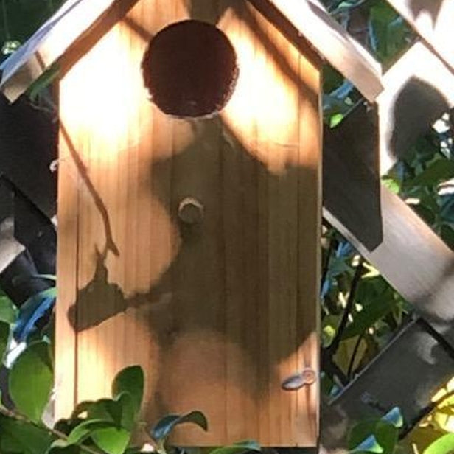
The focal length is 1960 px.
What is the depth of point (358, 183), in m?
0.85
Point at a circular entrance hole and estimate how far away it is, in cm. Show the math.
Location: (189, 69)
Opposite edges: (187, 117), (191, 19)
Span in the image = sqrt((191 - 187)^2 + (117 - 19)^2) = 98 px
Actual span ≈ 4.1 cm
Depth = focal length * actual span / span in the image = 1960 * 4.1 / 98 = 82.0 cm
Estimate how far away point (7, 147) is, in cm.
84.3
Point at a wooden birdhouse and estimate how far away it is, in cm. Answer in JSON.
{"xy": [192, 177], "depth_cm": 75.5}
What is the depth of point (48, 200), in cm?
84.4
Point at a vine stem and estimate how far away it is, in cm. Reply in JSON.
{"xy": [81, 446], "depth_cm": 65.2}
